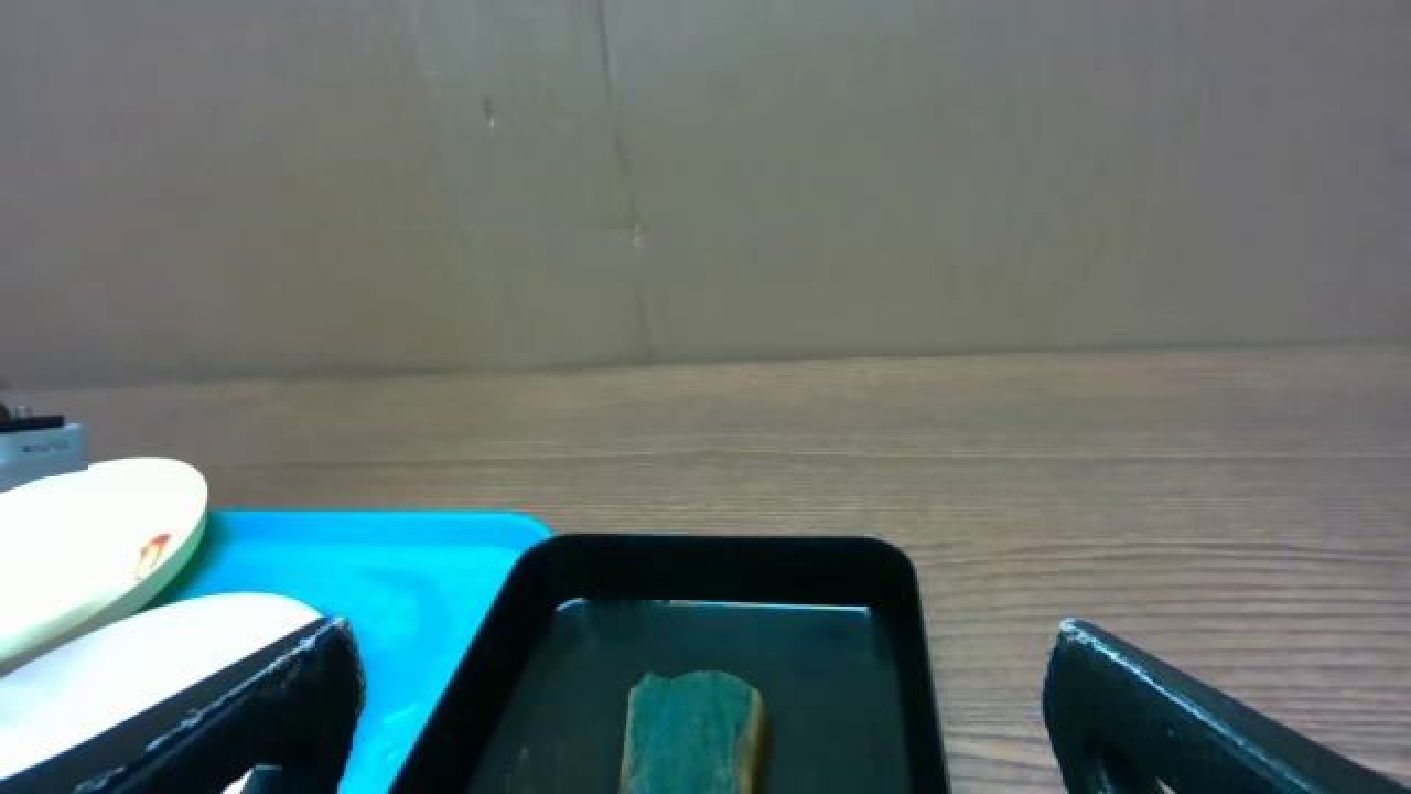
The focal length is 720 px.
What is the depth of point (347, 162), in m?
0.608
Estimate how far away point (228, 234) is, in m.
0.657
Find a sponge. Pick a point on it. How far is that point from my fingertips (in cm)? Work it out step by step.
Where the fingertips would meet: at (697, 657), depth ≈ 9.5 cm
Sponge: at (695, 735), depth ≈ 26.2 cm
Forward = object depth - fingertip depth = 26.2 - 9.5 = 16.7 cm
Right of the fingertips ≈ -0.1 cm
Down from the fingertips ≈ 9.1 cm
Straight-line distance = √(forward² + right² + down²) = √(16.7² + (-0.1)² + 9.1²) = 19.0 cm
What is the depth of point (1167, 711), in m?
0.071
